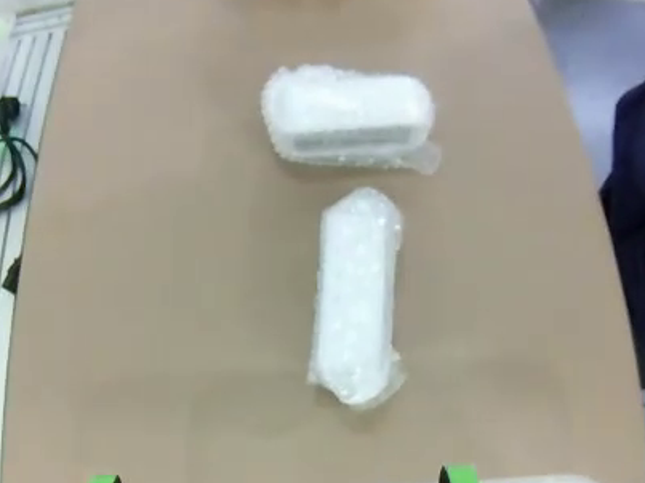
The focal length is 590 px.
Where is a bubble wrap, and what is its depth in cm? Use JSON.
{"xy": [356, 363], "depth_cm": 41.7}
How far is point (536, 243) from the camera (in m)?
0.521
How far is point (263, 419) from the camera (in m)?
0.492
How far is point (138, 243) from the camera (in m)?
0.555
